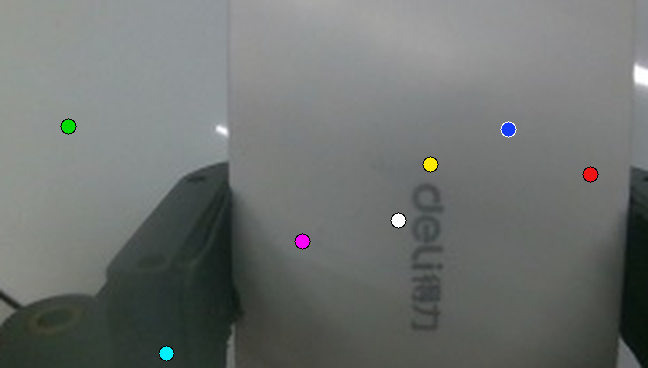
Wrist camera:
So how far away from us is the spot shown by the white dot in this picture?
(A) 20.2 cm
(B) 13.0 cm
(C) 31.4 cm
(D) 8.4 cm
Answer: (D) 8.4 cm
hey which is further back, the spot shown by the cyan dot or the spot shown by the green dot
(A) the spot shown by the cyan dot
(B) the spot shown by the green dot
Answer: (B) the spot shown by the green dot
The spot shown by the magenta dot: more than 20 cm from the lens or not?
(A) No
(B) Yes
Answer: (A) No
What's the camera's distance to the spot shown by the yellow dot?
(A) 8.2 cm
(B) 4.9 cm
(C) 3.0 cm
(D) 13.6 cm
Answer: (A) 8.2 cm
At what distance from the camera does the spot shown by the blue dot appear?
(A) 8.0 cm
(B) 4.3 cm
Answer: (A) 8.0 cm
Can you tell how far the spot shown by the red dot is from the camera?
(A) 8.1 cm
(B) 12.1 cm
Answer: (A) 8.1 cm
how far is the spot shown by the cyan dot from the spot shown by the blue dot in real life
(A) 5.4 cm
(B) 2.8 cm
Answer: (A) 5.4 cm
